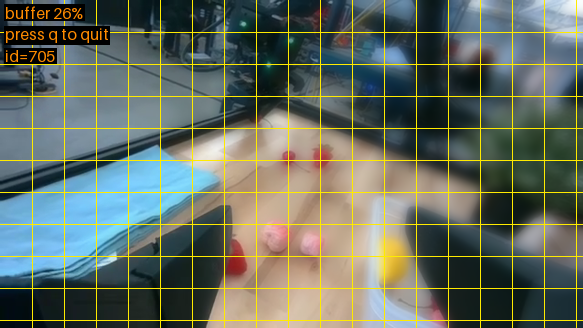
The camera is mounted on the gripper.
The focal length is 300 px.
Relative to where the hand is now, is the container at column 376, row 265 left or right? Right!
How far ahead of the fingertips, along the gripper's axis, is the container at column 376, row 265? I'd say 106 millimeters.
